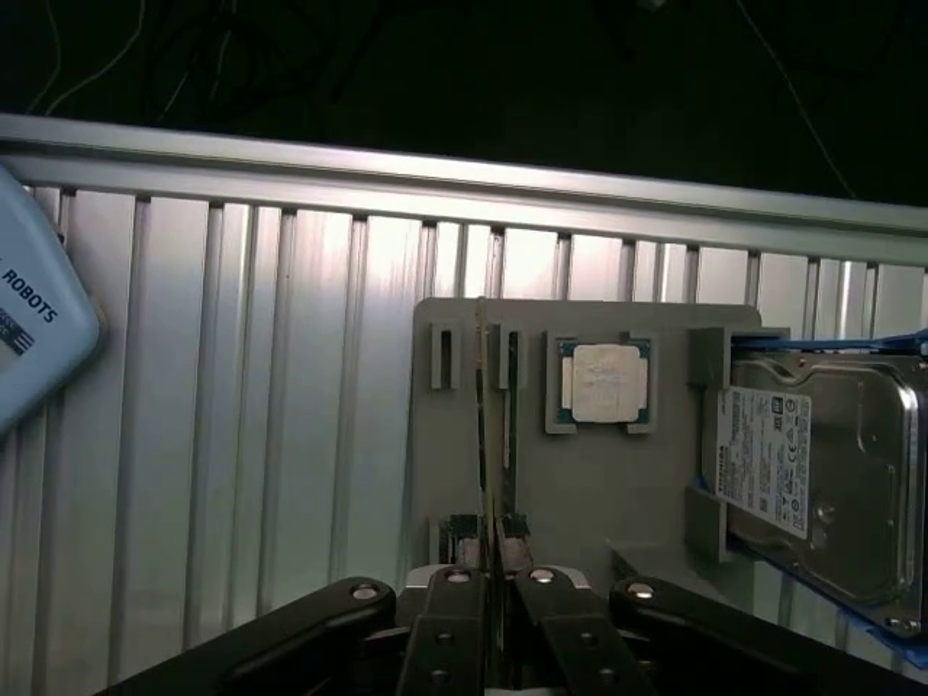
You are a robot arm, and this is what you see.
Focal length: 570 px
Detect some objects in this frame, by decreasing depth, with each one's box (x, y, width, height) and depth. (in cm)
1. gray plastic holder: [544, 329, 116, 106]; 31.4 cm
2. gray plastic holder: [431, 322, 32, 68]; 31.3 cm
3. computer processor chip: [557, 339, 94, 84]; 31.3 cm
4. gray plastic holder: [684, 328, 106, 236]; 31.0 cm
5. gray plastic holder: [492, 323, 37, 67]; 30.2 cm
6. silver hard drive: [703, 352, 225, 286]; 23.1 cm

